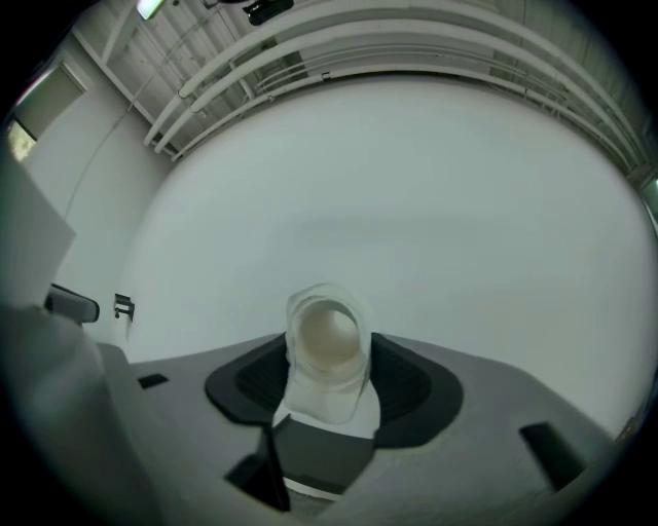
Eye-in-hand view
The camera is separated from the spot at (464, 186) by 235 mm.
From the viewpoint, the spot at (326, 118) is farther than the spot at (387, 192) by approximately 211 mm.
The camera is separated from the spot at (265, 218) by 337 mm.
Measured from the camera, the spot at (414, 260) is 217 mm away.
The z-distance from the camera to the spot at (376, 274) is 224 mm.
Along the camera's viewing axis, the spot at (428, 139) is 311 mm out.
The estimated distance from the spot at (414, 260) to the spot at (387, 192) is 144 mm.
Measured point to point, the spot at (464, 186) and the spot at (376, 274) are 260 mm apart.
